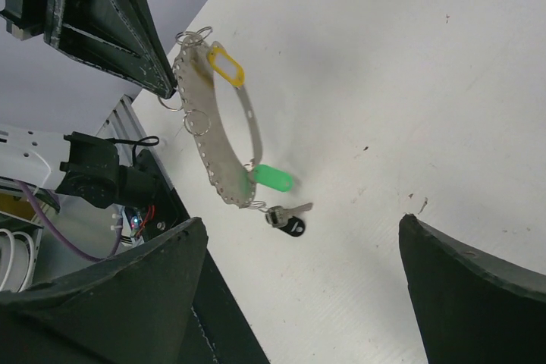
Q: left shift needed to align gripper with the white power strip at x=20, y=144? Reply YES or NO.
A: YES
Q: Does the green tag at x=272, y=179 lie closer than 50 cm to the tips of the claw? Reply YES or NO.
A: YES
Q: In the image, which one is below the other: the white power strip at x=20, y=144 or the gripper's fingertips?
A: the gripper's fingertips
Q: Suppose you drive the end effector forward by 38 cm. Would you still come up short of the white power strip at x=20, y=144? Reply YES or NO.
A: NO
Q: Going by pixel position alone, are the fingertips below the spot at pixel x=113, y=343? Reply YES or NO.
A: NO
